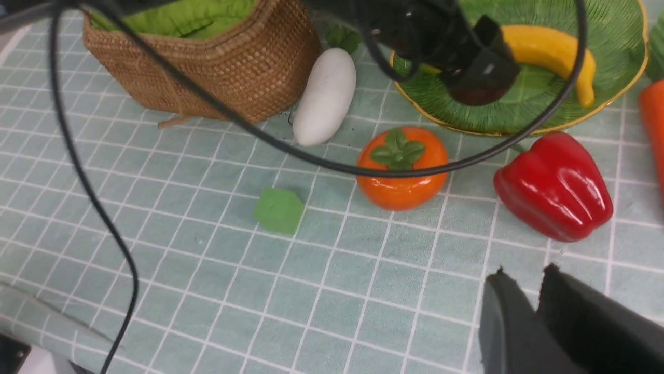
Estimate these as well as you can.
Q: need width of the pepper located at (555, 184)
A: 7.4 centimeters
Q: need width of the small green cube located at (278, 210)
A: 5.0 centimeters
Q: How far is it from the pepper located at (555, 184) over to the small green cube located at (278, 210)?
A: 25.5 centimeters
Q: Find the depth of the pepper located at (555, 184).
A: 37.6 centimeters
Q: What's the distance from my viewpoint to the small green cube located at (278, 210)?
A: 47.5 centimeters
